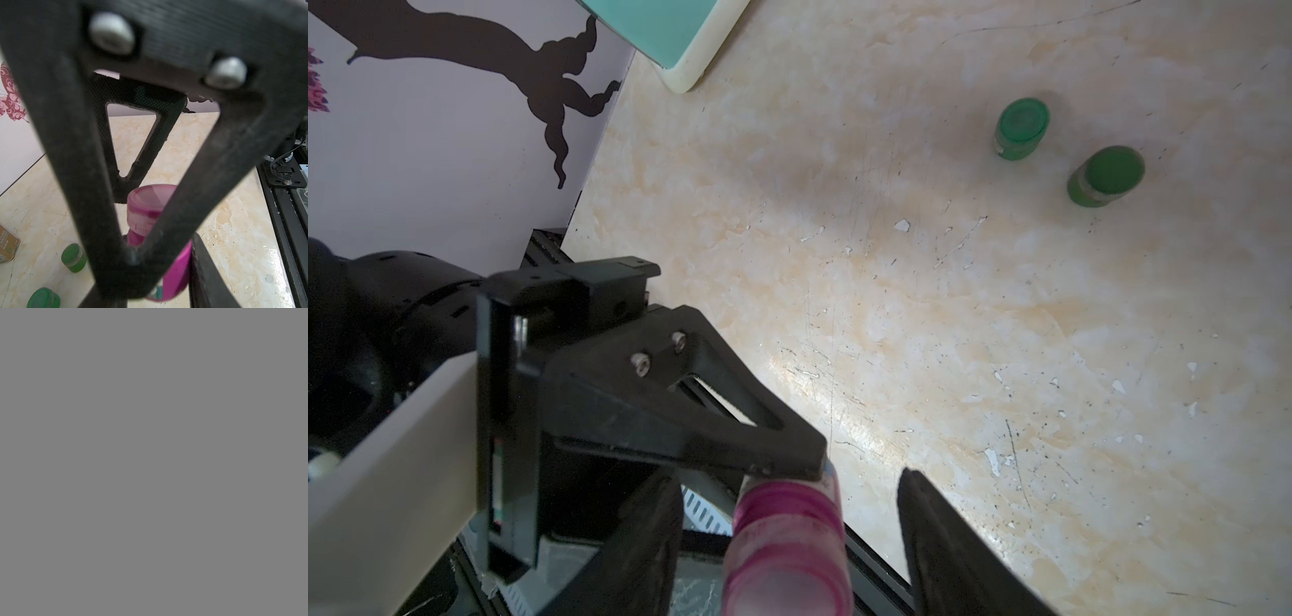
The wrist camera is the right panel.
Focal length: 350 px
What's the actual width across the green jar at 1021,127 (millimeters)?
My estimate is 33 mm.

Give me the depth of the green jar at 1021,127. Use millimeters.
Approximately 260 mm.

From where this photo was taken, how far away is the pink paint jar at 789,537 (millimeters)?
The depth is 86 mm.

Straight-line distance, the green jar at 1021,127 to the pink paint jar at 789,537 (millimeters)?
My estimate is 304 mm.

